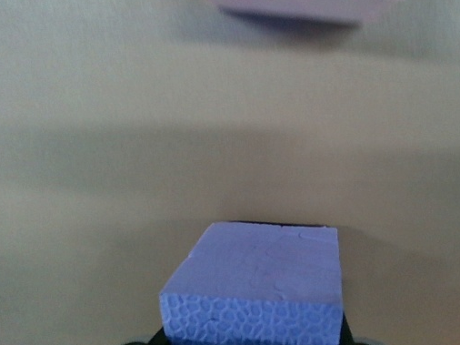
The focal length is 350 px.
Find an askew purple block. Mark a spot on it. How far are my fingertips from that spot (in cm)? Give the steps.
Where the fingertips would meet: at (261, 328), depth ~ 16.4 cm
Askew purple block: at (251, 305), depth ~ 11.0 cm
Forward = object depth - fingertip depth = 11.0 - 16.4 = -5.4 cm
Right of the fingertips ~ 0.0 cm
Down from the fingertips ~ -2.8 cm
Straight-line distance = sqrt(forward**2 + right**2 + down**2) = sqrt((-5.4)**2 + 0.0**2 + (-2.8)**2) = 6.1 cm
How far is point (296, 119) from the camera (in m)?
0.156
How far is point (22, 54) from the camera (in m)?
0.151
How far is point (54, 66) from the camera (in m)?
0.153
